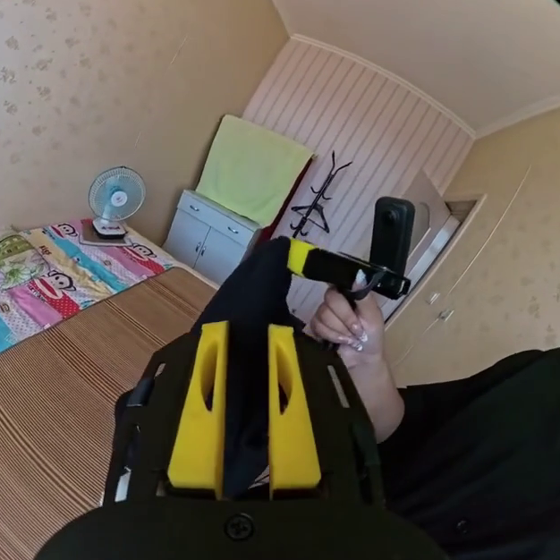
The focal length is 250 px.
<question>How far are the small fan at (115, 198) and the spot at (238, 507) from each other? Report lengths in feet. No need to be exact.</question>
<answer>around 5 ft</answer>
<question>Which would the camera see as farther away: the spot at (238, 507) or the small fan at (115, 198)?</question>
<answer>the small fan at (115, 198)</answer>
<question>Which has the larger distance to the camera, the spot at (266, 165) or the spot at (216, 530)?</question>
<answer>the spot at (266, 165)</answer>
<question>Is the distance from the camera to the spot at (367, 237) smaller than the distance from the camera to the spot at (88, 131)? Write 1 for yes and 0 for no.</question>
<answer>0</answer>
<question>I want to know how far the spot at (209, 286) is from the camera. Report lengths in feet. No need to be exact.</question>
<answer>around 4 ft</answer>
<question>I need the actual distance from the spot at (266, 165) to the spot at (367, 237), not the on-screen one. Report lengths in feet. No need to be exact.</question>
<answer>around 4 ft</answer>
<question>Need depth of the spot at (205, 207) from the camera. Report lengths in feet. No need to be exact.</question>
<answer>around 7 ft</answer>
<question>Determine the distance from the spot at (88, 131) to the spot at (209, 286). Report lengths in feet. No need to be exact.</question>
<answer>around 4 ft</answer>
